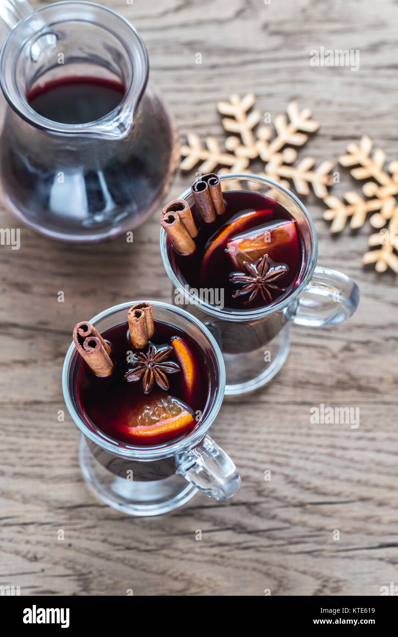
Query: What distance separates the orange slice at (227, 234) from the camera (centimeters)?
Result: 46
Query: From this vantage point, how far off is the cinnamon stick at (209, 197) (centimeters)?
Result: 45
Query: How much farther off is the wooden snowflake ornament at (260, 146) than the glass mug at (267, 324) (centimeters)?
Result: 8
Query: In this picture, how far from the camera is the star anise at (259, 278) (centimeters)?
Result: 46
